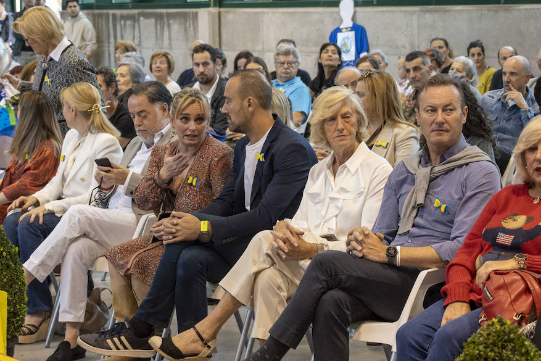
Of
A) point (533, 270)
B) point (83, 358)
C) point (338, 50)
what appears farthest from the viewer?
point (338, 50)

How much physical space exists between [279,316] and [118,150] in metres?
2.06

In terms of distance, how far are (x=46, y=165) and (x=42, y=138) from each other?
0.17 metres

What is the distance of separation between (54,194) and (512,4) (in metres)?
6.65

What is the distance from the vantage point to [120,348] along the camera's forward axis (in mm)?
4597

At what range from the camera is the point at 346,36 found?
12.3m

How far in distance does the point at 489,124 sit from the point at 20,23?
3.11m

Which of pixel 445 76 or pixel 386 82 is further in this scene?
pixel 386 82

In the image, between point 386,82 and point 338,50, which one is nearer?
point 386,82

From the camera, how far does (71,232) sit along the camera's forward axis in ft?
16.8

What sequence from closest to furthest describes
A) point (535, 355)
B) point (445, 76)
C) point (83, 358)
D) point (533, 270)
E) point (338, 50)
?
1. point (535, 355)
2. point (533, 270)
3. point (445, 76)
4. point (83, 358)
5. point (338, 50)

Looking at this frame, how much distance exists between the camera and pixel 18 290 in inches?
179

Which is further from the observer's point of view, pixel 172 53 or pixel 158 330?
pixel 172 53

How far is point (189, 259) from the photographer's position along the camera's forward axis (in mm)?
4470

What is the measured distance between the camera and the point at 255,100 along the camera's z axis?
4.66 meters

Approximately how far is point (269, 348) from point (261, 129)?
118 cm

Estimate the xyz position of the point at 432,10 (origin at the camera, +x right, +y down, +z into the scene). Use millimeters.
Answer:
(1833, -1925, 11506)

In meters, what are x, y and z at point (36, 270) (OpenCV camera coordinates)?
(-1.21, 0.47, 5.21)

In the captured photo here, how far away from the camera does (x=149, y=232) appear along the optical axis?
198 inches

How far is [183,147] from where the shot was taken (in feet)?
16.3

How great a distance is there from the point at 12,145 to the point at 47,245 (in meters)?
1.01

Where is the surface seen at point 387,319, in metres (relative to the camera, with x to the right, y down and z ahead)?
(0.44, 0.53, 3.84)

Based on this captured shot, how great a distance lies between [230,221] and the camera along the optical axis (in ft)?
14.8
